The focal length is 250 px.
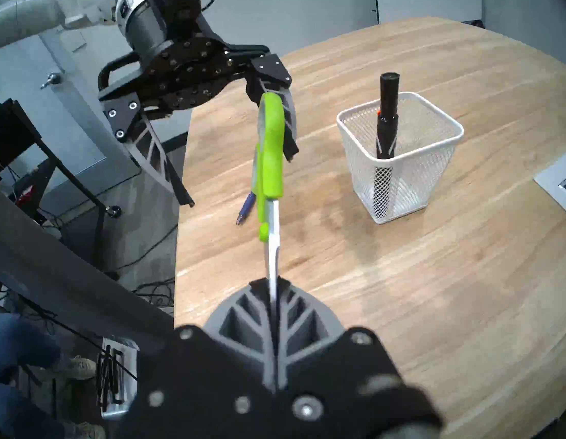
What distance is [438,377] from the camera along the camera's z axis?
188mm

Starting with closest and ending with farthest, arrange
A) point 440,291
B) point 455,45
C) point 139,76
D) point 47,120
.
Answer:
point 139,76 → point 440,291 → point 455,45 → point 47,120

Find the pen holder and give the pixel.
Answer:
[404, 152]

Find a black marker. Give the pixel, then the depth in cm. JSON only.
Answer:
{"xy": [387, 117], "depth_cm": 20.2}

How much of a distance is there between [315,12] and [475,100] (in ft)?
6.023

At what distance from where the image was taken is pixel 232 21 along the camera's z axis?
1.564 m

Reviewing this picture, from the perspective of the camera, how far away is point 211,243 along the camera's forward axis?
339mm

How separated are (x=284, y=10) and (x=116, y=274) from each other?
6.856 ft

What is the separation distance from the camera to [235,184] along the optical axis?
1.337 feet

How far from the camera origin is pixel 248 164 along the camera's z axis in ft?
1.412

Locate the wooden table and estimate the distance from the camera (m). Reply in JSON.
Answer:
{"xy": [409, 287], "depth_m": 0.242}

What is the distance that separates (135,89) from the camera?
17.0 centimetres

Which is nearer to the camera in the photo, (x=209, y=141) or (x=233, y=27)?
(x=209, y=141)

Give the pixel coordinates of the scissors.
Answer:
(269, 166)

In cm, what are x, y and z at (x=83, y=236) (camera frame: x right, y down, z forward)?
(-128.2, 11.2, 142.9)

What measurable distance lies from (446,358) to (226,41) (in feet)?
6.863

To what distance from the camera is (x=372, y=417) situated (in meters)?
0.048

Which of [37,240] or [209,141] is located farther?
[209,141]

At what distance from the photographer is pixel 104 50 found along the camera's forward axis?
54.37 inches

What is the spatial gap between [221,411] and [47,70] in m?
2.213

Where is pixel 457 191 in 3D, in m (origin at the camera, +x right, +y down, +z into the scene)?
(0.219, -0.035, 0.295)
